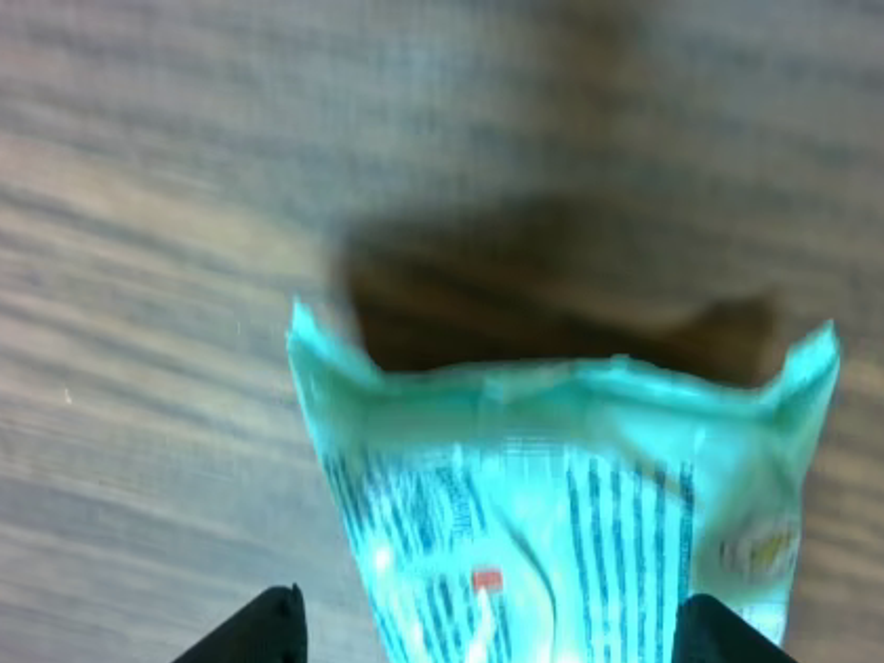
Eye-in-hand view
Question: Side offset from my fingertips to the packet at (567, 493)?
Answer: That's 0.4 in right.

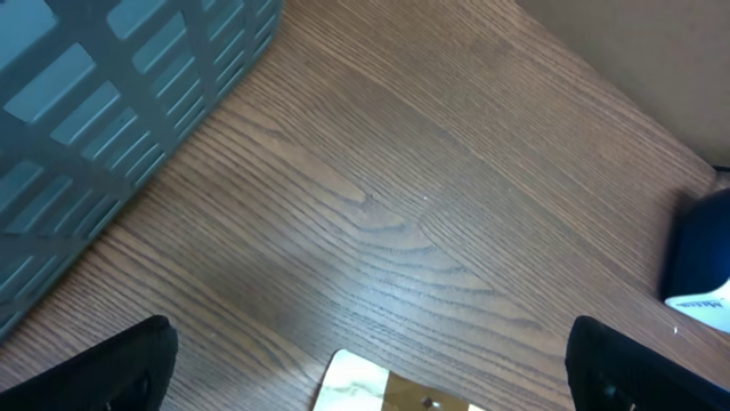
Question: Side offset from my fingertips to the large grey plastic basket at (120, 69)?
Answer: That's 3.3 in left.

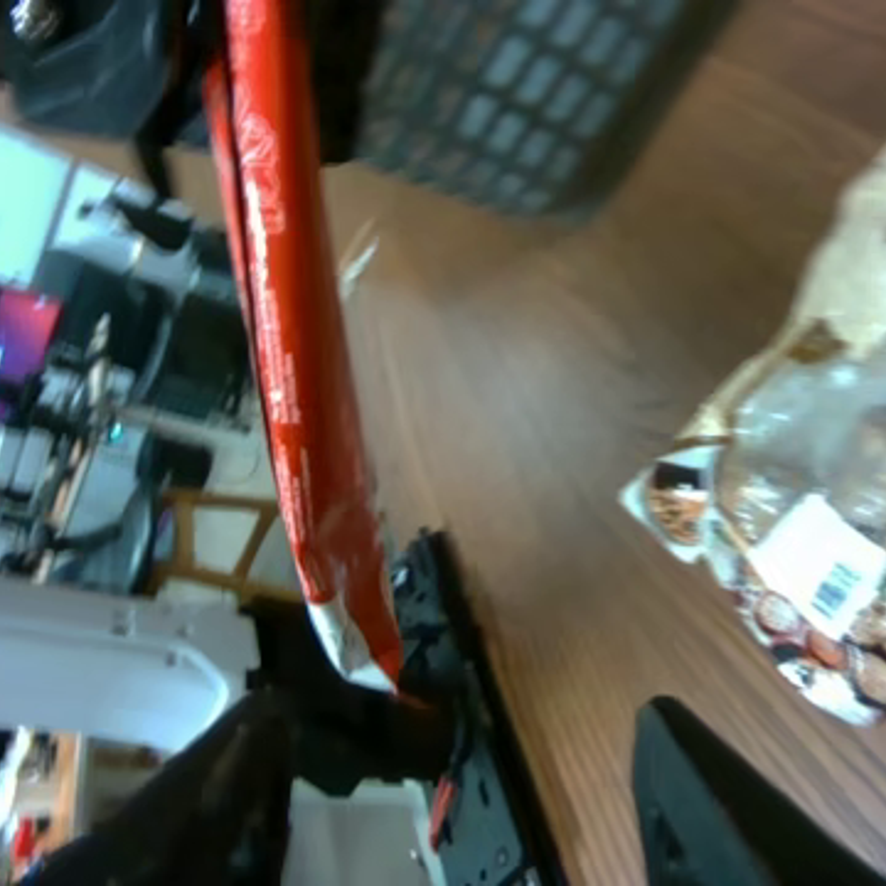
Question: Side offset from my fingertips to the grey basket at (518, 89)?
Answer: That's 1.0 in right.

